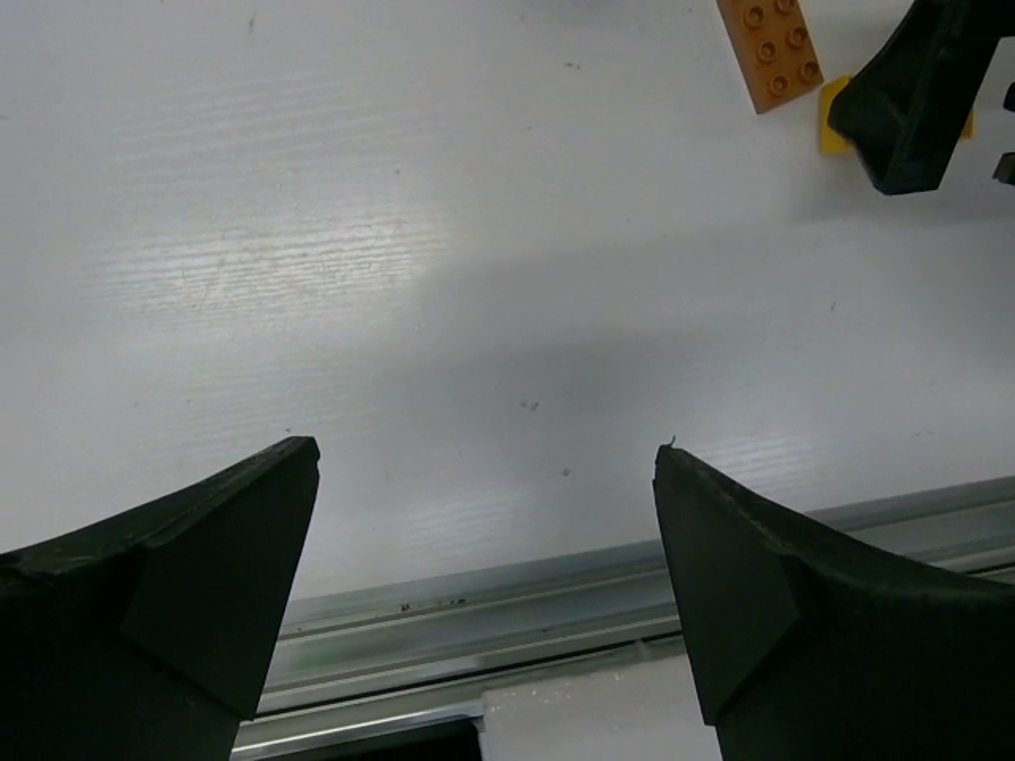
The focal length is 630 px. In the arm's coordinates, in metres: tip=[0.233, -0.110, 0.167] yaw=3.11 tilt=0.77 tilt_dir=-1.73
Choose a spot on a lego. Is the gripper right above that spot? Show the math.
Lego: pixel (766, 30)
Where the gripper would land: (456, 380)
Error right in the picture ≈ 0.142 m
Error up in the picture ≈ 0.163 m
Picture right, in the arm's axes = (cos(yaw), sin(yaw)) = (cos(3.11), sin(3.11)) = (-1.000, 0.032)
Picture up, in the arm's axes = (-sin(yaw), cos(yaw)) = (-0.032, -1.000)
Move = error right * picture right + error up * picture up = 0.142 * (-1.000, 0.032) + 0.163 * (-0.032, -1.000) = (-0.147, -0.158) m
Goal = tip + move = (0.233, -0.110) + (-0.147, -0.158) = (0.086, -0.268) m
Length of the move = sqrt((-0.147)^2 + (-0.158)^2) = 0.216 m
Lined up (within 0.02 m)? 0.216 >= 0.02, so no
